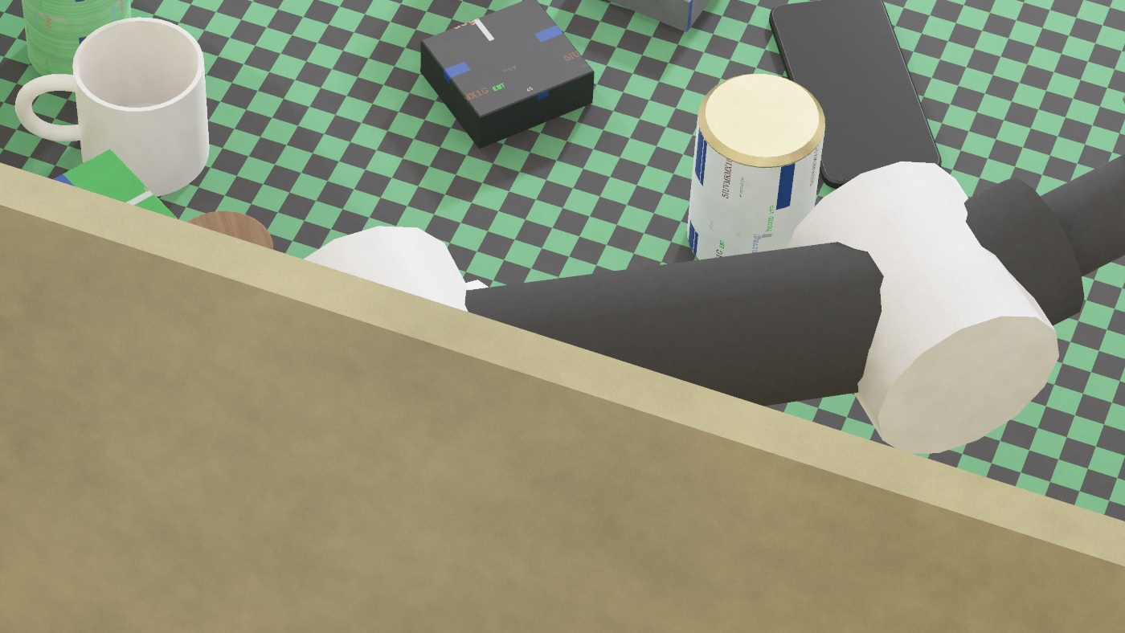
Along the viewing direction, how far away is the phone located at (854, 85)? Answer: Roughly 2.20 metres from the viewpoint.
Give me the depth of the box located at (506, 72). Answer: Around 2.17 metres.
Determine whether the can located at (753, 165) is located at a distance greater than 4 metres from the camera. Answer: No
